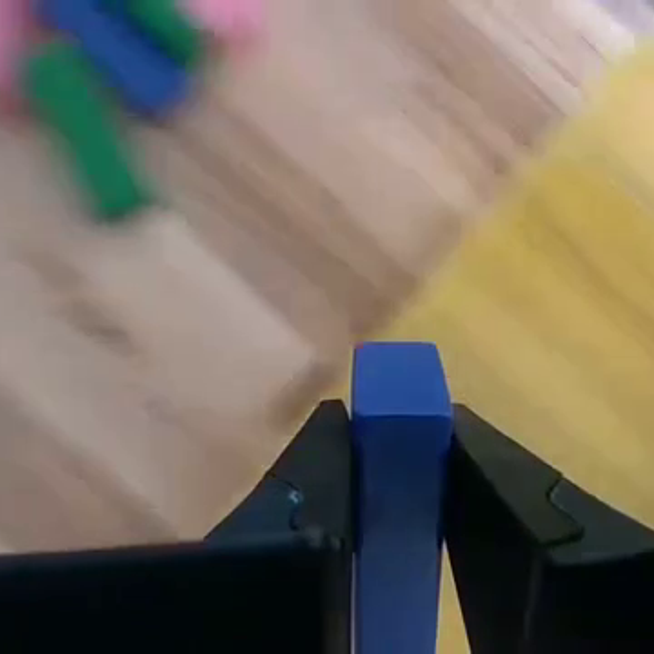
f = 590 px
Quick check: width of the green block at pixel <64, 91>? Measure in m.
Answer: 0.024 meters.
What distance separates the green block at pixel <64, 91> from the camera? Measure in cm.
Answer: 23.0 centimeters.
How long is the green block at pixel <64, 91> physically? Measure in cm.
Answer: 7.7 centimeters.
